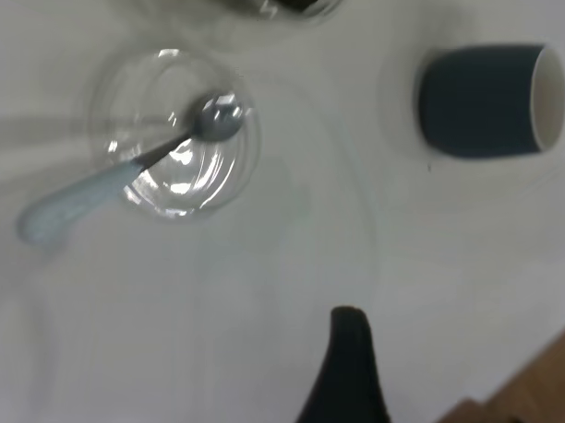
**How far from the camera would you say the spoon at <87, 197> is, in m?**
0.259

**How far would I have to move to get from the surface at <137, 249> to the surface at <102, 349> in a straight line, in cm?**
5.0

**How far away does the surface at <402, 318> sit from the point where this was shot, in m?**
0.467

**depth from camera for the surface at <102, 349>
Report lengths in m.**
0.269

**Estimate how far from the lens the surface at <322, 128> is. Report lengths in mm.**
375

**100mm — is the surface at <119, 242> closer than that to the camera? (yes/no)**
no

